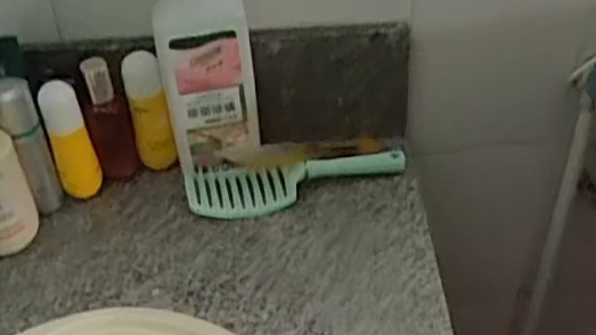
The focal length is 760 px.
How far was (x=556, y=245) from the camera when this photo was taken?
1.120m

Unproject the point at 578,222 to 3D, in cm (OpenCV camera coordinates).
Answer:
(39.4, 7.8, 107.7)

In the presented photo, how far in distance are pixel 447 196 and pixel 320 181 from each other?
0.882 feet

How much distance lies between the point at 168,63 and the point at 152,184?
0.519ft

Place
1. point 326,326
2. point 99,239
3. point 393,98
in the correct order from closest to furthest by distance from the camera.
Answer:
point 326,326 < point 99,239 < point 393,98

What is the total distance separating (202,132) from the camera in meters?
0.835

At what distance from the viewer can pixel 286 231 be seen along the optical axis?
2.687 feet

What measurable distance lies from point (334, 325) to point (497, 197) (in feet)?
1.467

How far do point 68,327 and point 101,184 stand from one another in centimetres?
20.5

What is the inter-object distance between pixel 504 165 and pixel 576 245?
19.9 centimetres

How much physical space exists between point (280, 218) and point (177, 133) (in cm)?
14.8

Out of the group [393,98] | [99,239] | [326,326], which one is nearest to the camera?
[326,326]

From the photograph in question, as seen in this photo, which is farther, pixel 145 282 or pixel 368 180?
pixel 368 180

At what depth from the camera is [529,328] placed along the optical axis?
1.260 m

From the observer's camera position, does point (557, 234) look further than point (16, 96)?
Yes

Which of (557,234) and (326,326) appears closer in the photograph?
(326,326)

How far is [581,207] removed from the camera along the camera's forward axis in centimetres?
104.3

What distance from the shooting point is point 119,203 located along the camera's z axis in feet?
2.815

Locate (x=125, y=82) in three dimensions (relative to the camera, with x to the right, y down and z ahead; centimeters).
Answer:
(-18.6, -9.2, 82.4)

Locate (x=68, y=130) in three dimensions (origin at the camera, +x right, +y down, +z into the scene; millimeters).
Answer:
(-249, -40, 828)

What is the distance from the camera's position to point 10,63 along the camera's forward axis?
0.776 m

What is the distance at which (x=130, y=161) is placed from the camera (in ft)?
2.863

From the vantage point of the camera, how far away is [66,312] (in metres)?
0.750
